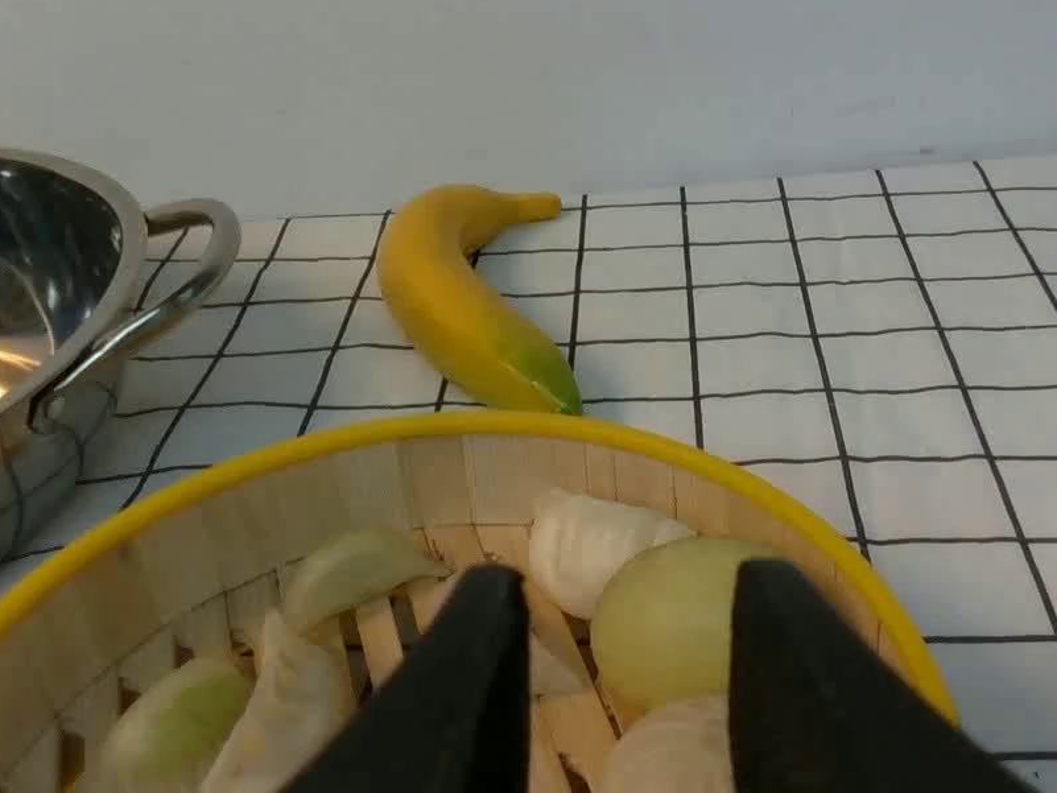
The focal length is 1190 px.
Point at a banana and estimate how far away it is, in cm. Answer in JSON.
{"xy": [470, 333], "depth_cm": 40.8}
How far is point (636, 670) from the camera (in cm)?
26.1
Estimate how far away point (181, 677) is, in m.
0.274
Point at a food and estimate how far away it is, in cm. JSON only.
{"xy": [663, 610], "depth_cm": 26.2}
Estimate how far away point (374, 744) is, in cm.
8.2
